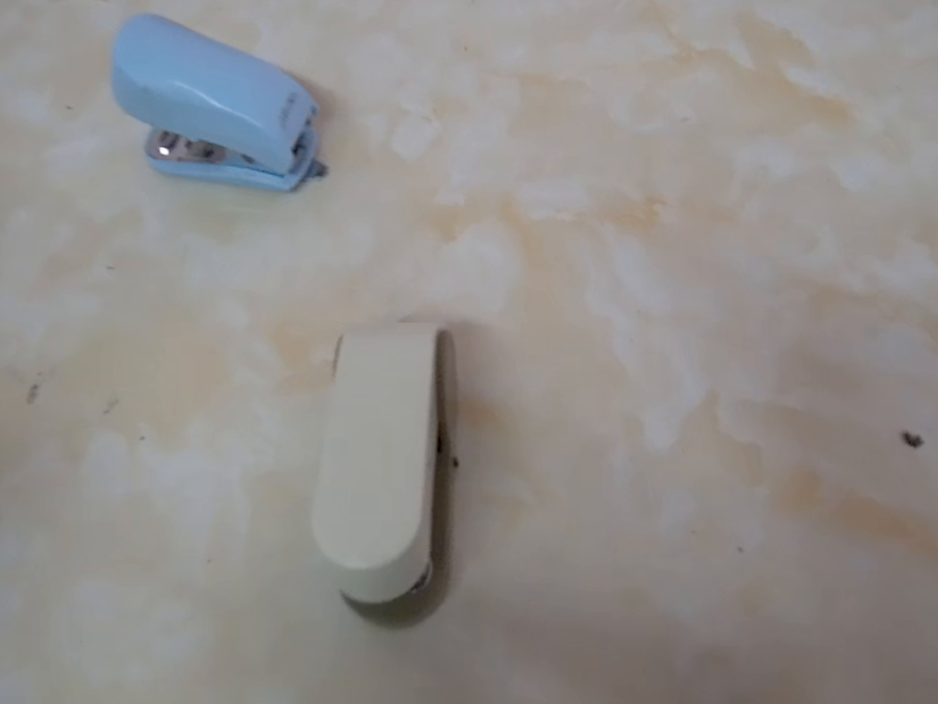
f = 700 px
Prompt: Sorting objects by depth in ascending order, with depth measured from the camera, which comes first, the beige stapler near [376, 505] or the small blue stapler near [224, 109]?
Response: the beige stapler

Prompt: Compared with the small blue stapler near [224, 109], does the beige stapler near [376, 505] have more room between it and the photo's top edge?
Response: yes

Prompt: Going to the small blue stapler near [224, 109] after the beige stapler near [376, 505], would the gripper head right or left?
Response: left

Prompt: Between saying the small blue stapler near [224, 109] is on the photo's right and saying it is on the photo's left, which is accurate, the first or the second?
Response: the second

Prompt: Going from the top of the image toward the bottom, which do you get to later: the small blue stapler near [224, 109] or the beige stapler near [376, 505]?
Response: the beige stapler

